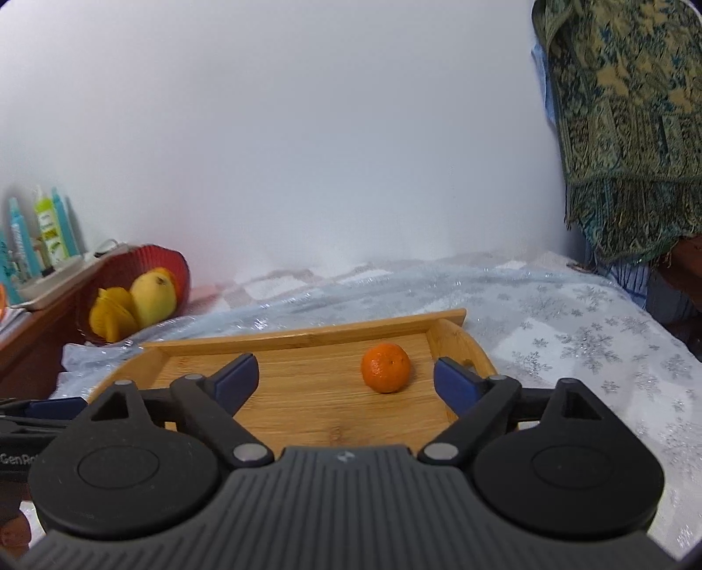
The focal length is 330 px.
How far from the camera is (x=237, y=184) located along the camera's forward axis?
57.9cm

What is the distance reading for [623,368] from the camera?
0.218 m

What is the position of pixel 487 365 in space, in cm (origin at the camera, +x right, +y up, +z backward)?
(10.0, -6.1, -21.5)

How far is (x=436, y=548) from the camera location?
0.033 meters

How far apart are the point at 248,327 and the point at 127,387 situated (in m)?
0.338

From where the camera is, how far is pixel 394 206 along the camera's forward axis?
22.85 inches

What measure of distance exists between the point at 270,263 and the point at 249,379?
53.4 centimetres

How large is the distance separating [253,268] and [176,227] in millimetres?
196

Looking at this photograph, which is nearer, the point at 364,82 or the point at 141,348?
the point at 141,348

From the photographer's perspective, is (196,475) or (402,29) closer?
(196,475)

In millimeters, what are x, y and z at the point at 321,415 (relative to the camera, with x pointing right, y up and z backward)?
(-21, -106, -242)

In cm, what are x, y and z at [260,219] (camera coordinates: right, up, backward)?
(-16.9, 11.5, -60.6)

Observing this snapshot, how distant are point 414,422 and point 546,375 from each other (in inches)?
5.05

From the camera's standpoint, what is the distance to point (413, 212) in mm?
583

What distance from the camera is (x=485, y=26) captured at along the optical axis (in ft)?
1.384

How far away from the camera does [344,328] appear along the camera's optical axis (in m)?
0.323

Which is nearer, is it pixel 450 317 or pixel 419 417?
pixel 419 417

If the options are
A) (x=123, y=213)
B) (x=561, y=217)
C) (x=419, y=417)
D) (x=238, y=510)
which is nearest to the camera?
(x=238, y=510)

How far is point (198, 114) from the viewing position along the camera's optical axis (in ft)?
1.716

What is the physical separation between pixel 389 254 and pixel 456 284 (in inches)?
8.19

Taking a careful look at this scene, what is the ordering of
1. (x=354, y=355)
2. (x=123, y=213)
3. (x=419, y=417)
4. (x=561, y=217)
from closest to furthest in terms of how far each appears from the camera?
(x=419, y=417)
(x=354, y=355)
(x=561, y=217)
(x=123, y=213)

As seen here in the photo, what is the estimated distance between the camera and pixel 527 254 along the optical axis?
522mm

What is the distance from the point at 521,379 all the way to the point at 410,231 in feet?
1.305
